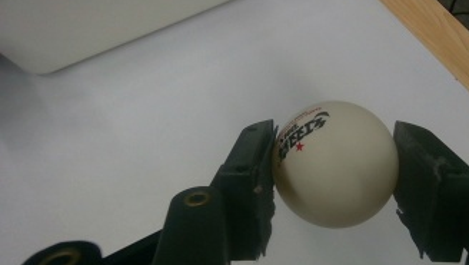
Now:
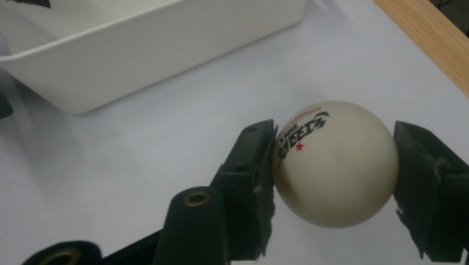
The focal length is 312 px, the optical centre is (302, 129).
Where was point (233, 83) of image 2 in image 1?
[202, 45]
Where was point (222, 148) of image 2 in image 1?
[191, 106]
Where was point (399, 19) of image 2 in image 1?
out of view
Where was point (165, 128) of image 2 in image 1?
[133, 88]
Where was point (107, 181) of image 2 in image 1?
[76, 139]
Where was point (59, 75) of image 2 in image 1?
[15, 28]
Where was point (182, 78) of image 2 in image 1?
[150, 39]
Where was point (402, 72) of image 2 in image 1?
[371, 33]
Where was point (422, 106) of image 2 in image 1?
[391, 66]
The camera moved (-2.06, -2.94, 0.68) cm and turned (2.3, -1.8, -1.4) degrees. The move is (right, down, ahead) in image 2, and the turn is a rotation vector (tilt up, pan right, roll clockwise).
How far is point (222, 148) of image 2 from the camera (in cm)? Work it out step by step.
In image 1: (191, 106)
Lens distortion: small
With the camera's turn undone = (191, 106) rotated by (-2.3, 1.8, 1.4) degrees = (203, 116)
Parallax in y = 116 - 148 = -32 px
Pixels from centre = 116 - 129 = -13 px
Depth = (focal length × move down - pixels from centre × move ahead) / parallax = (312 × (-2.94) - (-13) × 0.68) / (-32) = (-917.28 - (-8.84)) / (-32) = -908.44 / (-32) = 28.4 cm
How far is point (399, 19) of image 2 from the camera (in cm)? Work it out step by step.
In image 1: out of view, so can't triangulate
Depth by eye ≈ 42.2 cm
